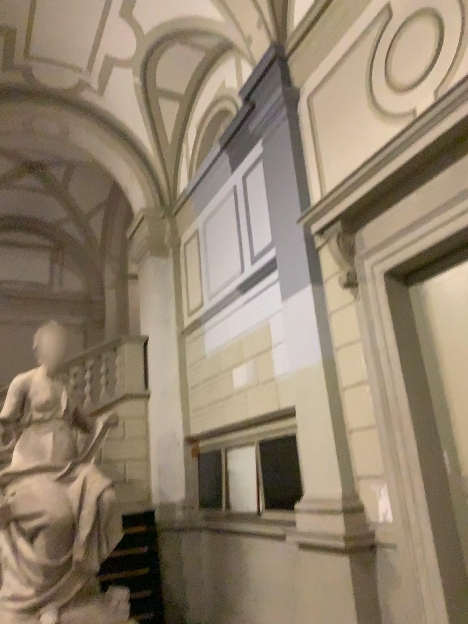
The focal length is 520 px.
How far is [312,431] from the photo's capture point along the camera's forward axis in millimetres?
4676

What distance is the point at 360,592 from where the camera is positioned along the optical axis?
4023 mm

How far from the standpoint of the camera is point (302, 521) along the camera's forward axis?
4496 mm

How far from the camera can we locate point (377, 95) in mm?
4324

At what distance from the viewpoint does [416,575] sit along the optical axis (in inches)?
145

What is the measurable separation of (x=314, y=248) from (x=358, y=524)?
7.97 feet

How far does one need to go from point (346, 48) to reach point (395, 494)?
3.96m

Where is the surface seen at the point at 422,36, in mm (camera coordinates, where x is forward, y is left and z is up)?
(3969, -1438, 2049)

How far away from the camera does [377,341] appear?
4.17 metres

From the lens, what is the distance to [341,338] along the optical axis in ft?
15.0

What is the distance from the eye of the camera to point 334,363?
182 inches

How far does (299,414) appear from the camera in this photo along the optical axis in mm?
4789

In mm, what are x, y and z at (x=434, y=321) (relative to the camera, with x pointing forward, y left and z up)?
(4027, -1554, -126)

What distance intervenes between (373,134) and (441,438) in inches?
97.7

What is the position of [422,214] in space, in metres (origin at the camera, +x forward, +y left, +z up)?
(3.85, -1.40, 0.67)

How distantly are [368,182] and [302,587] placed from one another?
350 centimetres
